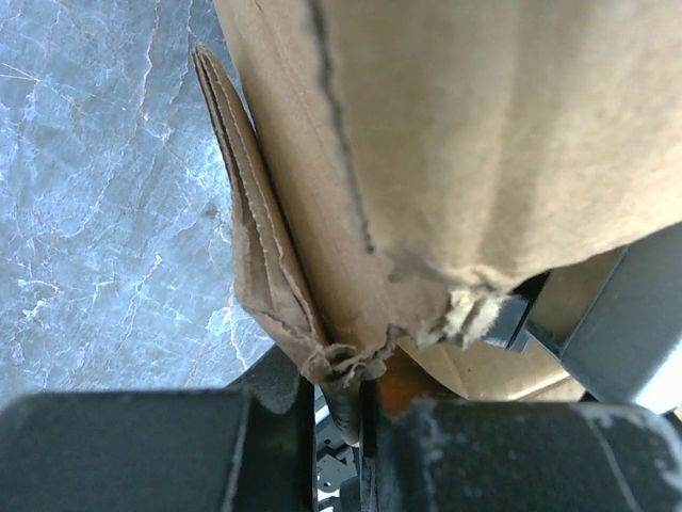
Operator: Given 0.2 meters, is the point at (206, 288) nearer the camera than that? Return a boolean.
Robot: false
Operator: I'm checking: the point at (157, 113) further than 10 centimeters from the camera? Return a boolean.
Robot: true
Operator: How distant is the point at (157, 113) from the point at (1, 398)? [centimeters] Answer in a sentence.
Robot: The real-world distance between the point at (1, 398) and the point at (157, 113) is approximately 27.1 centimeters.
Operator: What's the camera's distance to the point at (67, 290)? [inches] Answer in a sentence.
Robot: Looking through the camera, the point at (67, 290) is about 12.4 inches away.
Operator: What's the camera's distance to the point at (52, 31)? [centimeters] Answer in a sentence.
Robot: Relative to the camera, the point at (52, 31) sits at a depth of 25.3 centimeters.
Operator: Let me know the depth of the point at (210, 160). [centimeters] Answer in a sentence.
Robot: From the lens, the point at (210, 160) is about 29.4 centimeters away.
